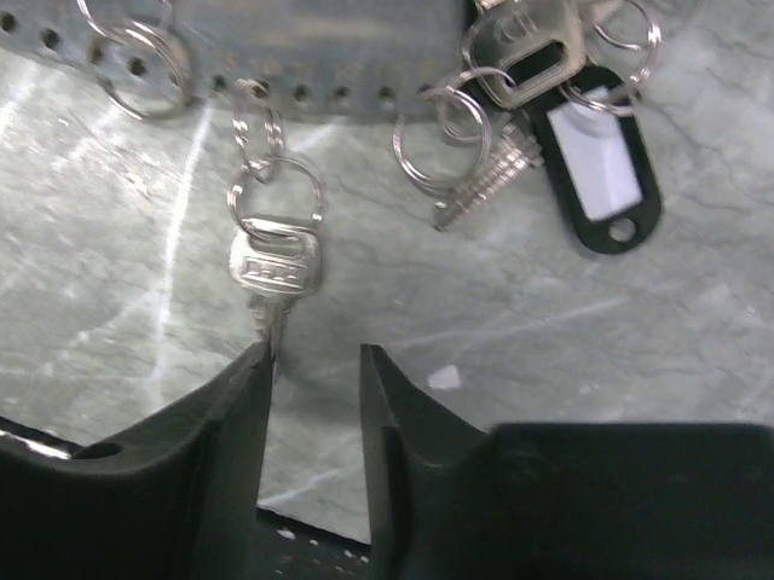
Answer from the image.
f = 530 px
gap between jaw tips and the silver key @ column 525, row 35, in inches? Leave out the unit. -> 3.8
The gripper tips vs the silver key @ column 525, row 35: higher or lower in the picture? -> lower
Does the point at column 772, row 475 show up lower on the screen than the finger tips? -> yes
